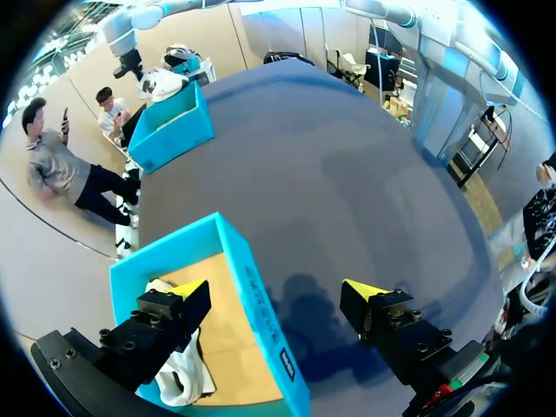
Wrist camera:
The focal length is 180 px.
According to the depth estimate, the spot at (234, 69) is 188 centimeters from the camera.
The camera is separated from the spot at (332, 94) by 62 centimeters.
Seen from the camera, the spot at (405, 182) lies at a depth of 40 centimeters.
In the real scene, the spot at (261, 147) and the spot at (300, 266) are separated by 36 centimeters, point to point.
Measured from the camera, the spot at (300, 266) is 36 centimeters away.
